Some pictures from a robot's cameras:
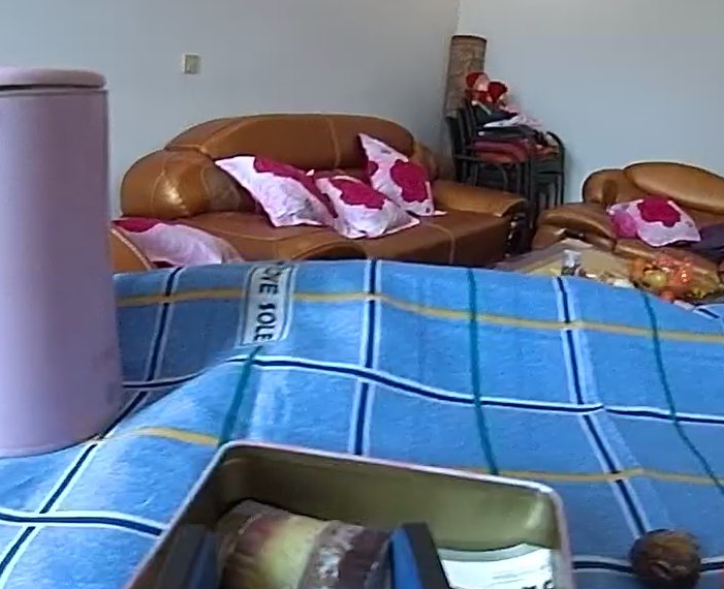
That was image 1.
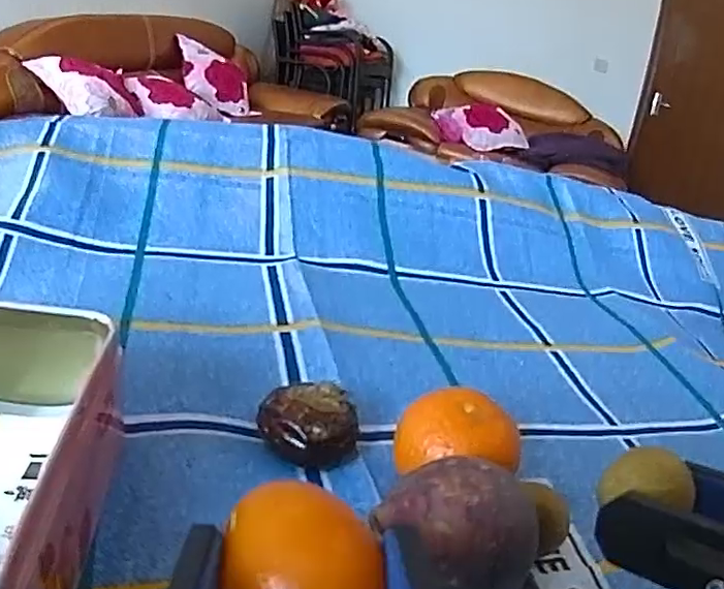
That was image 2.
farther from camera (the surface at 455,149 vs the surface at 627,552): surface at 455,149
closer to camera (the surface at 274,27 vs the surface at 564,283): surface at 564,283
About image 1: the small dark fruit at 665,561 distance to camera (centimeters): 24.9
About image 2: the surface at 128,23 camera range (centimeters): 266.9
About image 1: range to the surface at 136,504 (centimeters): 27.8
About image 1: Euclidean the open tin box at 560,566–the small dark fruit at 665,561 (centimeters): 7.9
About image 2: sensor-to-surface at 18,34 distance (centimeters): 217.2
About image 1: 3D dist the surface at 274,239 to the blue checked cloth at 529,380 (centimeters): 171.5
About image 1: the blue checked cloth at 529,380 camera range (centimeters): 43.7
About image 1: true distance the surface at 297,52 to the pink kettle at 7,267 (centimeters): 315.0
